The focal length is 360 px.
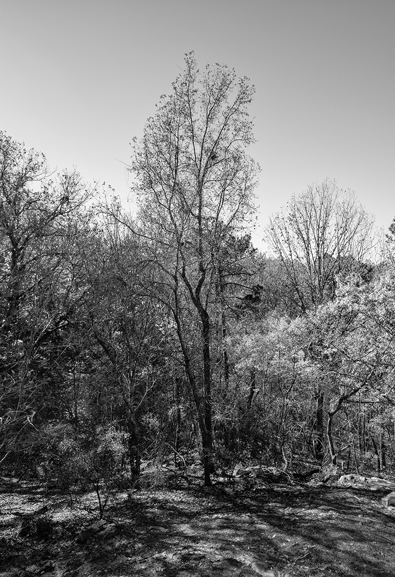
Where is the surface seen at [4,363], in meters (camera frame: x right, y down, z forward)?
(-5.54, 2.15, 10.34)

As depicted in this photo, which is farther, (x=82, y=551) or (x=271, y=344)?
(x=271, y=344)

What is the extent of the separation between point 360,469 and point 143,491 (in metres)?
9.06

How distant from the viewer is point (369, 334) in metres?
10.2

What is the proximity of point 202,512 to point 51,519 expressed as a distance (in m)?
3.85

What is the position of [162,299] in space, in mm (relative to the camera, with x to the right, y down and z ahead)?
(-1195, 371, 12391)

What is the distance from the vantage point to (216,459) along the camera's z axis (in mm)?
10727

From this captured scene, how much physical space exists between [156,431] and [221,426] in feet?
6.99

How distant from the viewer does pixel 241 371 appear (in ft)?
44.3

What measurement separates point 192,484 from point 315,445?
22.2 ft

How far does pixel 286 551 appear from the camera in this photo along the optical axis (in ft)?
20.1

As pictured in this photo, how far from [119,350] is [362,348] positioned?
8035 mm

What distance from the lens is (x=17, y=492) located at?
1212 centimetres

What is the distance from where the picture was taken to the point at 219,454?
10.7 m

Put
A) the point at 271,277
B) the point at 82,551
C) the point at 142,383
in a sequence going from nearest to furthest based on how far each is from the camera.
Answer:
the point at 82,551 → the point at 142,383 → the point at 271,277

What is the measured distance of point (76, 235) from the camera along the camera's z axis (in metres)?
12.5

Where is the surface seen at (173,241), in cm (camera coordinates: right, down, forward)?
(-75, -148, 1117)

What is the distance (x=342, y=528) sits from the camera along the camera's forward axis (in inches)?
261

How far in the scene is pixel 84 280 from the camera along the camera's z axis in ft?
39.4

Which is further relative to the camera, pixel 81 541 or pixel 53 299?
pixel 53 299

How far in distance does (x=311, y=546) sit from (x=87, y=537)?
4881 mm

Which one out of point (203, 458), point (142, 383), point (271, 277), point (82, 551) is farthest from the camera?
point (271, 277)
